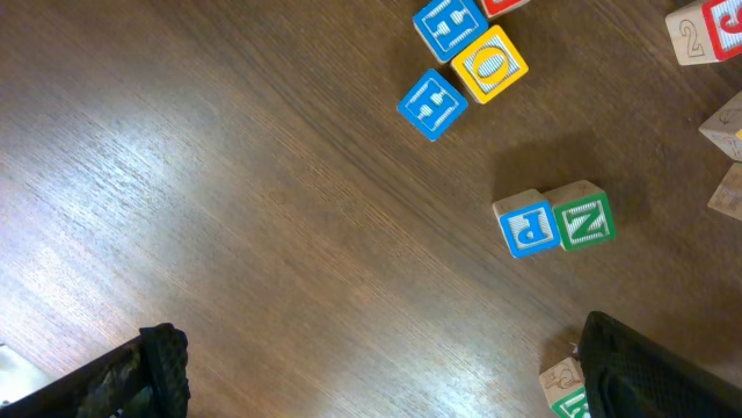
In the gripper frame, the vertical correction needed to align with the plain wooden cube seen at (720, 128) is 21mm up.
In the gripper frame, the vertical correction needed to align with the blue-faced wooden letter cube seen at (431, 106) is 30mm up.
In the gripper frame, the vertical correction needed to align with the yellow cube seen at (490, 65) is 53mm up.
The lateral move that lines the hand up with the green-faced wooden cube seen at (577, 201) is 120mm to the right.
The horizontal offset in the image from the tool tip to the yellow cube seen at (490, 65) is 65mm to the right.
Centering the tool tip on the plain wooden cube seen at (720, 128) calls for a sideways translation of 195mm to the right.
